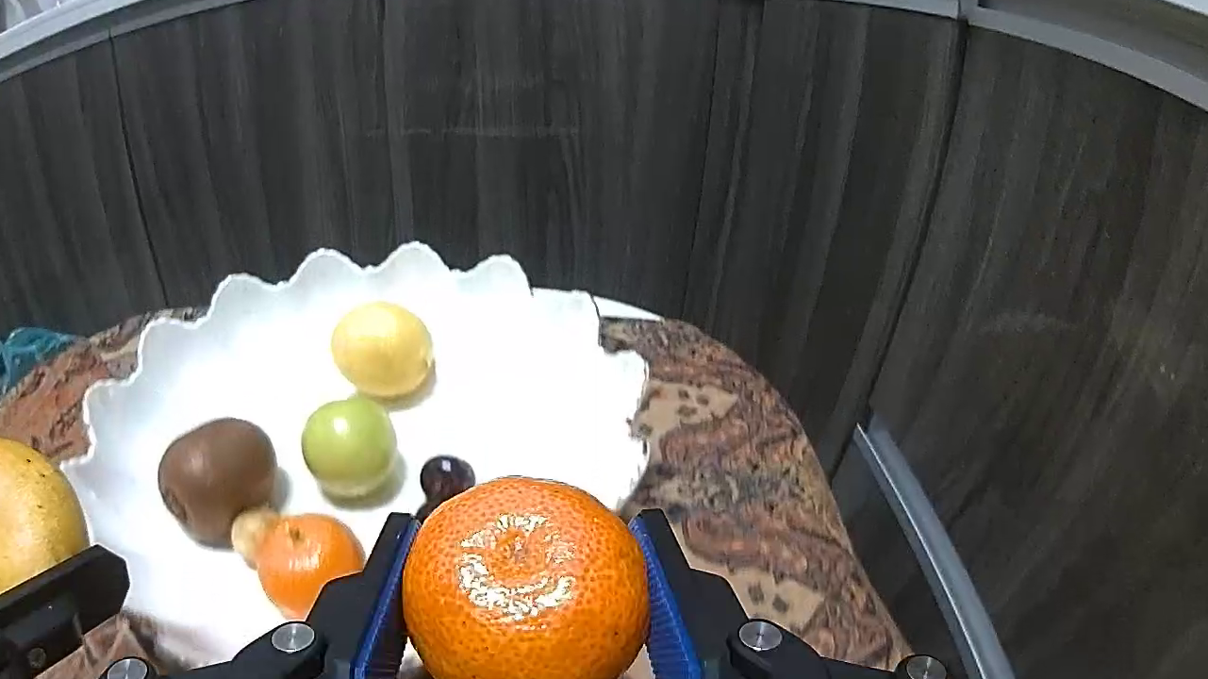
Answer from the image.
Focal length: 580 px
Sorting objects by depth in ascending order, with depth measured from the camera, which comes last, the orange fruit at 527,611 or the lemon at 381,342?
the lemon
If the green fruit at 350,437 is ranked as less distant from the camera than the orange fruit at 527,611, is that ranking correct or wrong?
wrong
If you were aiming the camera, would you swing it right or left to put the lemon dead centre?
left
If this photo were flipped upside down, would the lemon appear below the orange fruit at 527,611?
yes
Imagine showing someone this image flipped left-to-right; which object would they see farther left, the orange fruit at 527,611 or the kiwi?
the orange fruit
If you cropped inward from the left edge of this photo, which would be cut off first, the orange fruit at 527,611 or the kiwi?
the kiwi
